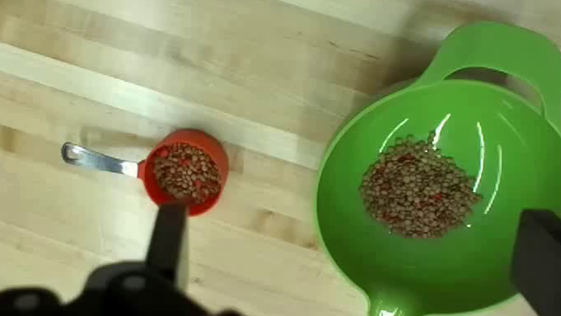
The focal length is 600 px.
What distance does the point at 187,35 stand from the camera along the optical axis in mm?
510

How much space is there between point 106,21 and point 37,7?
0.063 meters

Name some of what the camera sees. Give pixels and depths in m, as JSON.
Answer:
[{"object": "red cup", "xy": [188, 139], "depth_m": 0.508}, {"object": "green bowl", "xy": [458, 270], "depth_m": 0.512}, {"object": "table", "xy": [251, 66], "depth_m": 0.512}]

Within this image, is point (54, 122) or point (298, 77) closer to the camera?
point (298, 77)

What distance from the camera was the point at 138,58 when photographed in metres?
0.519

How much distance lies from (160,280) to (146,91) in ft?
1.417

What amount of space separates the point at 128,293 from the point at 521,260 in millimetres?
105

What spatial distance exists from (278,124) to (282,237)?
110 millimetres

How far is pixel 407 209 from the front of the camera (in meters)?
0.524

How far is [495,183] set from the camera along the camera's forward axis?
0.512m

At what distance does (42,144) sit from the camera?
1.831ft

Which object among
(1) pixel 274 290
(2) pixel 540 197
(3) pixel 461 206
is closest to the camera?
(2) pixel 540 197

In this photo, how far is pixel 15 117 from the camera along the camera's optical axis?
552mm

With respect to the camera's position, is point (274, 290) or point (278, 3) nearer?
point (278, 3)

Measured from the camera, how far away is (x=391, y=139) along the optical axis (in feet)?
1.682

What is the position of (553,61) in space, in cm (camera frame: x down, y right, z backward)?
(-6.4, 17.9, -41.2)

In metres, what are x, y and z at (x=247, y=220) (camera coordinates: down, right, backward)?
(0.059, -0.031, -0.565)

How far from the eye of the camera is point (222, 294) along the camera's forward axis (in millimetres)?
597
